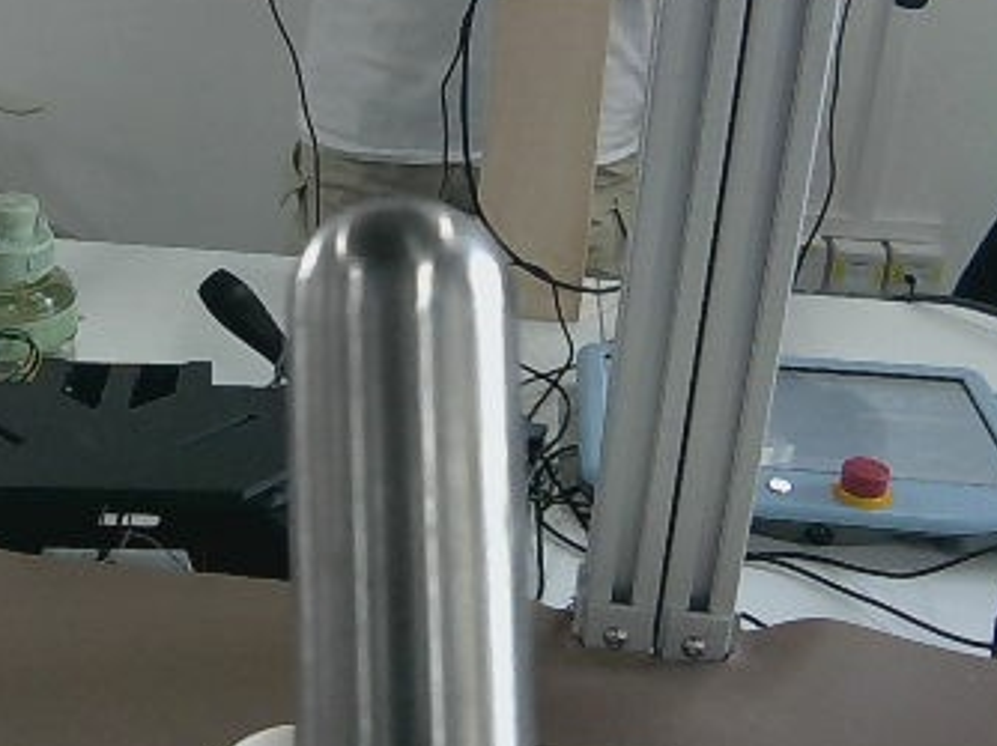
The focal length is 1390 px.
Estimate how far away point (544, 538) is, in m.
0.874
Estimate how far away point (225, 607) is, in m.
0.625
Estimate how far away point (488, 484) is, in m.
0.102
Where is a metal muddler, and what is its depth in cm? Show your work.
Location: (410, 440)
Edge pixels: (298, 607), (522, 600)
Size in the image = √((522 - 298)² + (607 - 600)²) = 224 px
Physical size ≈ 1.6 cm
Distance from the camera = focal length × physical size / size in the image = 1390 × 1.6 / 224 = 9.9 cm
